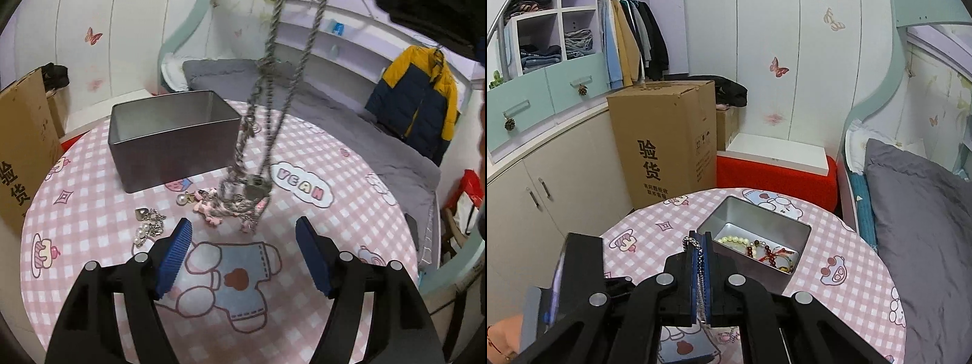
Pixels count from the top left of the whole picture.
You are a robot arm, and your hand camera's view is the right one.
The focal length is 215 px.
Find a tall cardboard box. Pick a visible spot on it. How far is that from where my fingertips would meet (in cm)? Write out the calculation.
Where the fingertips would meet: pixel (699, 243), depth ≈ 12.9 cm
Tall cardboard box: pixel (663, 142), depth ≈ 92.5 cm
Forward = object depth − fingertip depth = 92.5 − 12.9 = 79.6 cm
Right of the fingertips ≈ -15.0 cm
Down from the fingertips ≈ -22.3 cm
Total distance = √(forward² + right² + down²) = √(79.6² + (-15.0)² + (-22.3)²) = 84.0 cm
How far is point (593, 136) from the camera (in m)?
0.945
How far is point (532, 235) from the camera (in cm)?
71.5
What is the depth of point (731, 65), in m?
1.247
